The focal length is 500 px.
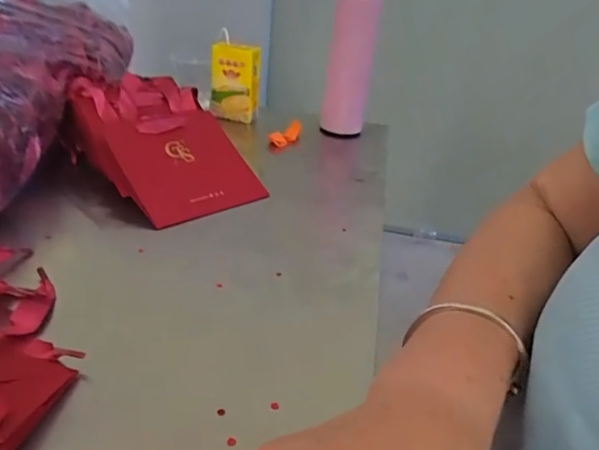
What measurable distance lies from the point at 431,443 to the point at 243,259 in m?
0.302

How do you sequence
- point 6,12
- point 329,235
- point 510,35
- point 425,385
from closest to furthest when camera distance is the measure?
1. point 425,385
2. point 329,235
3. point 6,12
4. point 510,35

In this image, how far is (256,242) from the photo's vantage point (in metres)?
0.488

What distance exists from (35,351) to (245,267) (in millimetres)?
182

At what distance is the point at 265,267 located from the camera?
453mm

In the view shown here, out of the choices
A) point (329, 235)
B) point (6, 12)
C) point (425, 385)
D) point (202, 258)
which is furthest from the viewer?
point (6, 12)

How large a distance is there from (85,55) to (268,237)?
0.372m

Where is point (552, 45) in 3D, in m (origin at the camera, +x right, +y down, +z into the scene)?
(0.452, -0.320, 0.920)

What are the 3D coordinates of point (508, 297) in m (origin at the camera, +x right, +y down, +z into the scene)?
(0.106, 0.037, 0.259)

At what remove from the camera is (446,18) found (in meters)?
0.770

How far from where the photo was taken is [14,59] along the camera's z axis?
54.1 cm

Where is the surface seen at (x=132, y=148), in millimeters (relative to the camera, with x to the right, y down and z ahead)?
(-178, -82, 530)

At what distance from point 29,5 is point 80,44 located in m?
0.097

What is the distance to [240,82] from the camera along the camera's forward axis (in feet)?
2.483

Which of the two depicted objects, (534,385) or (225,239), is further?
(225,239)

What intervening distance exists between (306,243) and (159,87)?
295 millimetres

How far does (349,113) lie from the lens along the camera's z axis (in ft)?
2.795

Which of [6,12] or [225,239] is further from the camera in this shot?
[6,12]

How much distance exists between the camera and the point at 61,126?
58.0cm

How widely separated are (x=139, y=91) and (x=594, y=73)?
852 mm

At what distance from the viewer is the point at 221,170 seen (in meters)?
0.560

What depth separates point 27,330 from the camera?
34.1cm

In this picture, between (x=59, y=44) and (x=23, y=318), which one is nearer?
(x=23, y=318)
